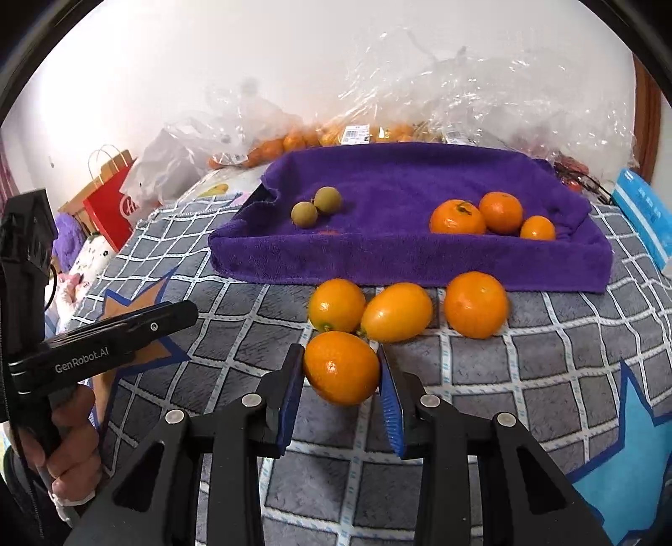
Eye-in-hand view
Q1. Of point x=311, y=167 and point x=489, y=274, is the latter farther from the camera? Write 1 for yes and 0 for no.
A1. 0

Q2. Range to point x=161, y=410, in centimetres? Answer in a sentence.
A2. It's 12.4 centimetres away.

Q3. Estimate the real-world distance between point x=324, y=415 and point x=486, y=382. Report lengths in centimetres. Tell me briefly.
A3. Close to 8.9 centimetres.

